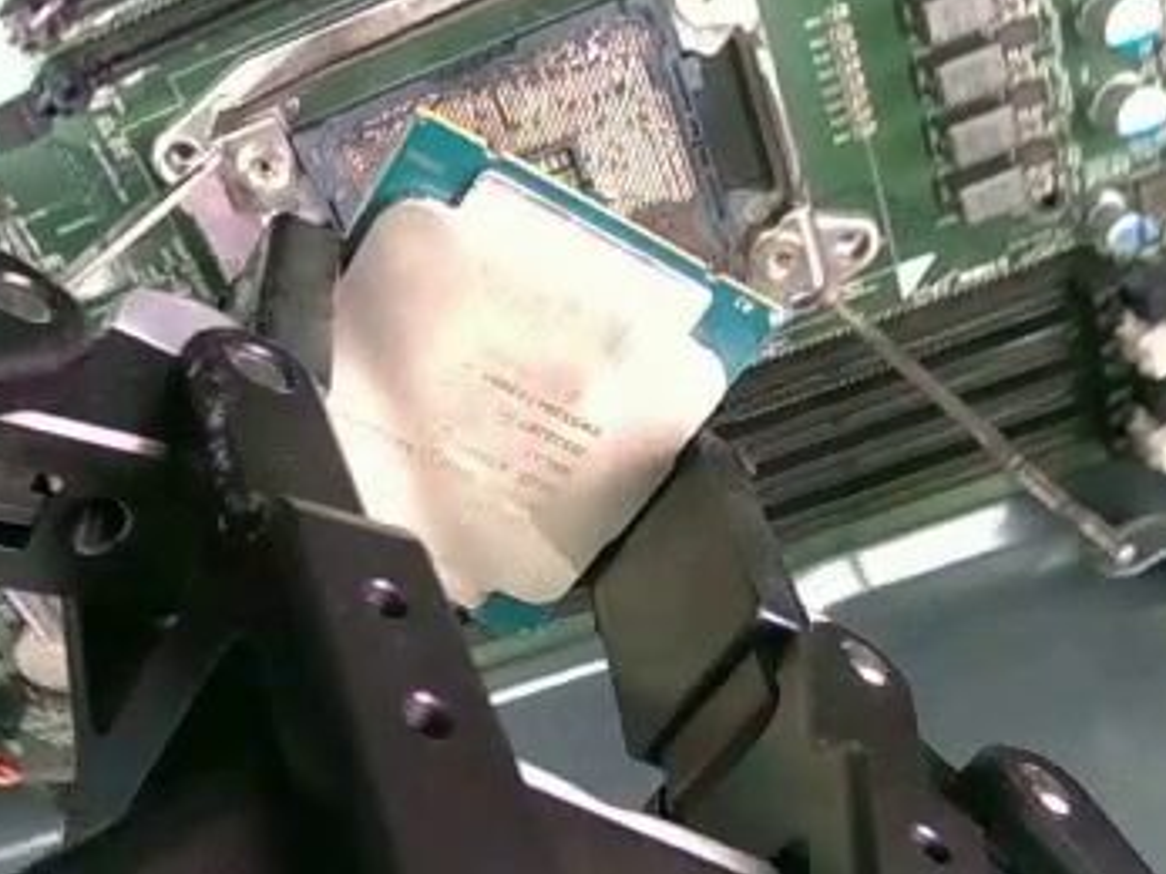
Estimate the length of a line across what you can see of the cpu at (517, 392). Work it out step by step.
Actual size ≈ 4.2 cm
Endpoints: (336, 284), (661, 479)
Size in the image = √((661 - 336)² + (479 - 284)²) = 379 px
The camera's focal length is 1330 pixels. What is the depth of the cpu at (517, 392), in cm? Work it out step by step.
Depth = focal length × actual size / size in the image = 1330 × 4.2 / 379 = 14.7 cm
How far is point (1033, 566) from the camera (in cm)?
24.3
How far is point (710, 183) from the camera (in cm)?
21.1
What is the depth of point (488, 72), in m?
0.201
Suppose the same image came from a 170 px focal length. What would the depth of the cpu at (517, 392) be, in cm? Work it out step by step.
Depth = focal length × actual size / size in the image = 170 × 4.2 / 379 = 1.9 cm
